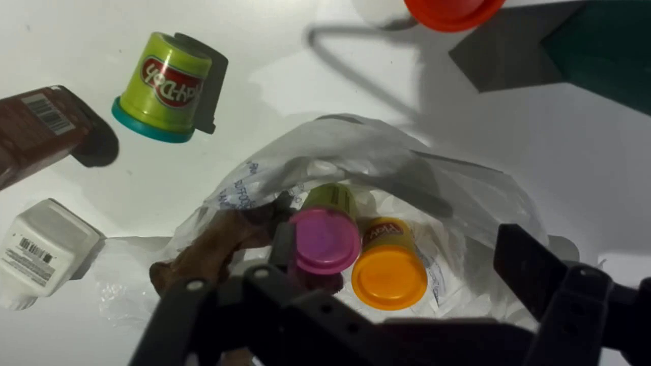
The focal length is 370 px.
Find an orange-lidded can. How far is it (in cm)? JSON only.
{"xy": [389, 275], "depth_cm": 25.2}
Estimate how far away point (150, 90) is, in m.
0.219
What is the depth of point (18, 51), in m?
0.266
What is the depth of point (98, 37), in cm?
25.4
